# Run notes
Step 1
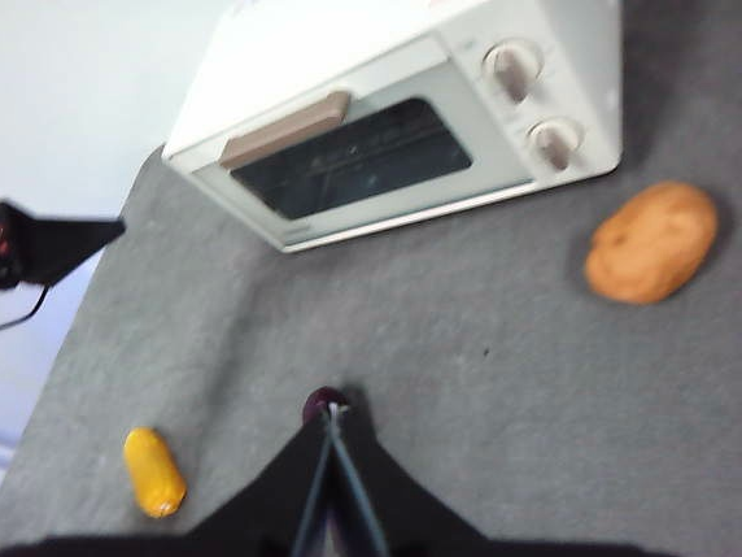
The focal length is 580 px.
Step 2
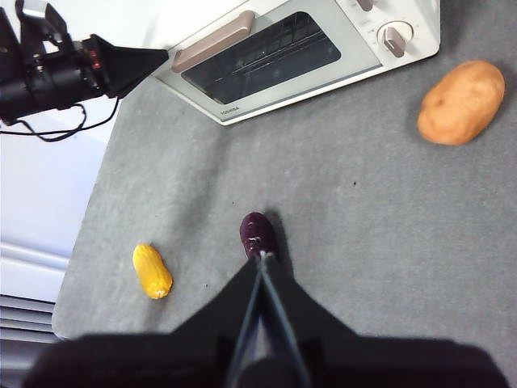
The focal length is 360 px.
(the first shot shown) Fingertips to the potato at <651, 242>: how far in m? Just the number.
0.33

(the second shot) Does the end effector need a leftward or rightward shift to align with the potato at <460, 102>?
right

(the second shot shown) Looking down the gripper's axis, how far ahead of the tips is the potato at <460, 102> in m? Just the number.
0.24

